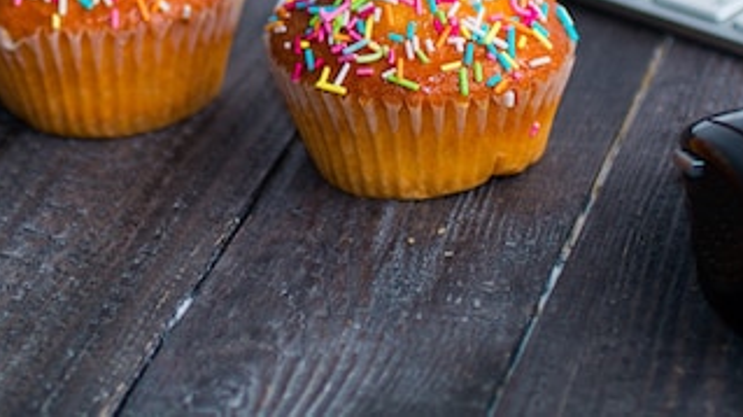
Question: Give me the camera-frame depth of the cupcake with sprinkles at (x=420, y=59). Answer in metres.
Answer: 0.628m

